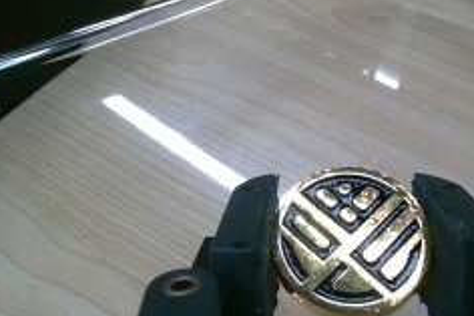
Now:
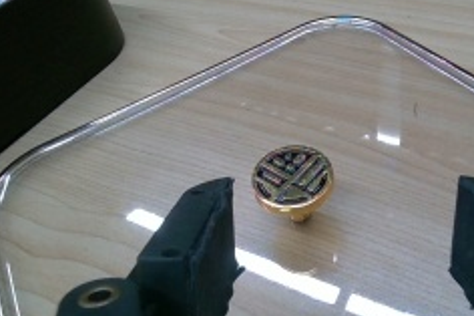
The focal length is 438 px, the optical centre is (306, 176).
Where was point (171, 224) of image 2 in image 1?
on the gripper
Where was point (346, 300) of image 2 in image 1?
out of view
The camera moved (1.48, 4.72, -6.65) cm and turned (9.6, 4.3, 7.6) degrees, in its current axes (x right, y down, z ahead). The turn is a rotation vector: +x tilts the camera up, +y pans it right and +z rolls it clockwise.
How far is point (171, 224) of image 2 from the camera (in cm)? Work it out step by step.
Same point in image 1: it moves with the camera, so can't triangulate
Estimated depth ≈ 8.0 cm
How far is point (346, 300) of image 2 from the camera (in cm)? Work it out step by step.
Same point in image 1: out of view, so can't triangulate
Estimated depth ≈ 16.7 cm
